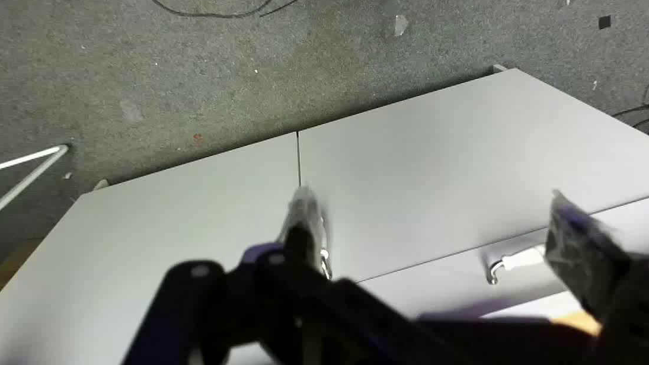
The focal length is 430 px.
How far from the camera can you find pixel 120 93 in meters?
1.17

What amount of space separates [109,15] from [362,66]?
2.088 feet

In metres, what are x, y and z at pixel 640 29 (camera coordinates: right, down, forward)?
(0.860, -0.417, 1.145)

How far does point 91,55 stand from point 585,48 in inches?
51.38

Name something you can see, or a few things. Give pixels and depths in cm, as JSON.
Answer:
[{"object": "drawer handle", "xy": [518, 261], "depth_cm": 53.2}]

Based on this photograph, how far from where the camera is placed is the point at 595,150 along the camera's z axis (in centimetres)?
69.0

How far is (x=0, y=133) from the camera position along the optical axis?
1217 millimetres

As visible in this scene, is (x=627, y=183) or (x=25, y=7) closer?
(x=627, y=183)

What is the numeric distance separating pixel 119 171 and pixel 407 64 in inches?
34.05

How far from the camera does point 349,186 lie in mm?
794

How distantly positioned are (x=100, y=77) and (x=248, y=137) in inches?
15.76

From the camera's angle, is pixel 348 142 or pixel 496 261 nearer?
pixel 496 261

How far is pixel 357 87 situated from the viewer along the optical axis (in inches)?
46.63

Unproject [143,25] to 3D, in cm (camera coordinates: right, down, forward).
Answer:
(-44.7, -38.9, 109.9)

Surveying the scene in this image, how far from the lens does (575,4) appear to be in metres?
1.11

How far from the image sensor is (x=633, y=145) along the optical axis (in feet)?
2.22

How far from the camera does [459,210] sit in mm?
652

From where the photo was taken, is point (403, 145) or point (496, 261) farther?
point (403, 145)
